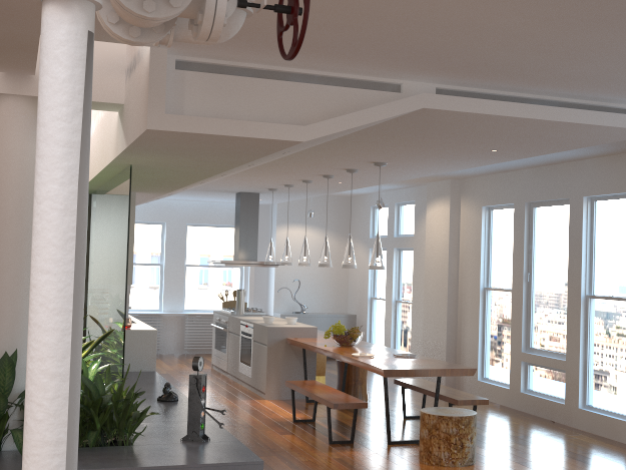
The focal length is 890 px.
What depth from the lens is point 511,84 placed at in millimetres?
5368

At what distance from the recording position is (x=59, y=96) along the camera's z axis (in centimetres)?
180

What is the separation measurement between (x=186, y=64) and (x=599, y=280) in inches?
212

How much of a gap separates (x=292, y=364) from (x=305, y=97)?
5580 millimetres

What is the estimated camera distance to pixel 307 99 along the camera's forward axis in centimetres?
516

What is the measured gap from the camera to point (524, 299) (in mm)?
9897

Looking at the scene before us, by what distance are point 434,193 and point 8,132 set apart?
23.5 ft

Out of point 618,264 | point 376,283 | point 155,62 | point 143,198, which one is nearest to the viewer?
point 155,62

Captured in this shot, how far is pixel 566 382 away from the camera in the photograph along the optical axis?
29.7 feet

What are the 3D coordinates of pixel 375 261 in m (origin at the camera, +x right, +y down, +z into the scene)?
(0.57, 0.24, 8.14)

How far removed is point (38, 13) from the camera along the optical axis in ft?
13.7

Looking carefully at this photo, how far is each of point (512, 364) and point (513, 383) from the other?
0.21m

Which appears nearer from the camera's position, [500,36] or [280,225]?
[500,36]

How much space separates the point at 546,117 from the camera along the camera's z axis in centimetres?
552

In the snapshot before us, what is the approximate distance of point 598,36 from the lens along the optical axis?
4.19 m

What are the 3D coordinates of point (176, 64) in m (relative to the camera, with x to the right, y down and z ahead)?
(-0.76, -0.95, 4.97)

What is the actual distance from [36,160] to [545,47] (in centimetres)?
324

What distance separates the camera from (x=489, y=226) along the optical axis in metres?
10.9

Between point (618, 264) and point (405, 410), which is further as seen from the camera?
point (405, 410)

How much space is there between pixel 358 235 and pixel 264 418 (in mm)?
6224

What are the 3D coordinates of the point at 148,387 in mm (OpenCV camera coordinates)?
(-1532, 1422, 8352)

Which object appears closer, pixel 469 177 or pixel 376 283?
pixel 469 177

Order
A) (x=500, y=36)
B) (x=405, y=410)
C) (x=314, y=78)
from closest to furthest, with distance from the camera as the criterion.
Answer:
(x=500, y=36) < (x=314, y=78) < (x=405, y=410)
